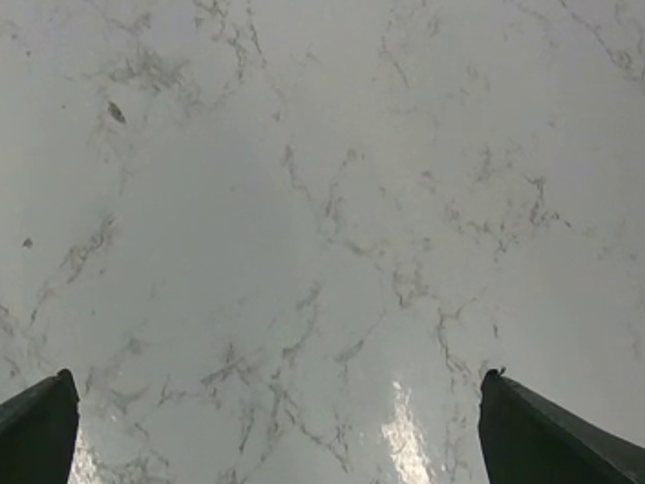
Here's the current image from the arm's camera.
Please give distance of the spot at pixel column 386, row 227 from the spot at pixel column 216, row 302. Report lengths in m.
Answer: 0.093 metres.
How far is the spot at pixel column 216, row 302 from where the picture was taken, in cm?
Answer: 35.6 centimetres.
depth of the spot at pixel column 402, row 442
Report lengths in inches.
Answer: 13.7 inches.
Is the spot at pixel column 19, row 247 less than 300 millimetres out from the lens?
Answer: No.
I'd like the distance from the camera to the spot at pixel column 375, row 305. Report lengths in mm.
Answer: 356 millimetres.
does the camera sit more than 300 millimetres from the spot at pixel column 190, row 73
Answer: Yes.
